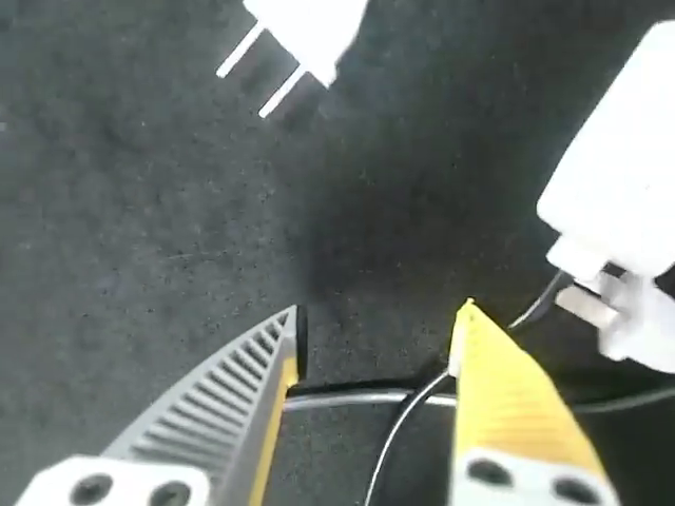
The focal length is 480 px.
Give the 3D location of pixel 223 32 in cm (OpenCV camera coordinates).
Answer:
(-2.4, -5.0, 11.3)

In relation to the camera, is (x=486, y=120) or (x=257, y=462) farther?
(x=486, y=120)

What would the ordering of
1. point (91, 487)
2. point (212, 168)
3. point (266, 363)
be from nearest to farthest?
point (91, 487) < point (266, 363) < point (212, 168)

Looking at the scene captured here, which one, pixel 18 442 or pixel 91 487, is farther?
pixel 18 442

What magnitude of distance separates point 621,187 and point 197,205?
0.322ft

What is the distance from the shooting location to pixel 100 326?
0.450 ft

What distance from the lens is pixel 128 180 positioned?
0.124m

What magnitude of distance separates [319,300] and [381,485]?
0.064 m

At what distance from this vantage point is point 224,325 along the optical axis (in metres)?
0.135

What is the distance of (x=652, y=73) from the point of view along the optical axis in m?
0.091

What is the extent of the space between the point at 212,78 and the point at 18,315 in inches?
3.48

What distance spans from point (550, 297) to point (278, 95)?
3.44 inches

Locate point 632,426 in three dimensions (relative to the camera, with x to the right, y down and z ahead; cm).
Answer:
(8.7, 5.1, 13.7)

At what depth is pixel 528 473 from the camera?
0.070 m

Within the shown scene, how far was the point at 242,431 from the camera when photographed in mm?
84

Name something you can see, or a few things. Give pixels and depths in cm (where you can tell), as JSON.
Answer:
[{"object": "loose two-prong plug", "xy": [302, 32], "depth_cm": 10.1}, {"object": "black counter", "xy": [127, 212], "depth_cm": 12.7}, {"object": "thin cord", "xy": [360, 397]}]

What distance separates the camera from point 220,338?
0.447 feet

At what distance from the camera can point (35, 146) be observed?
123mm
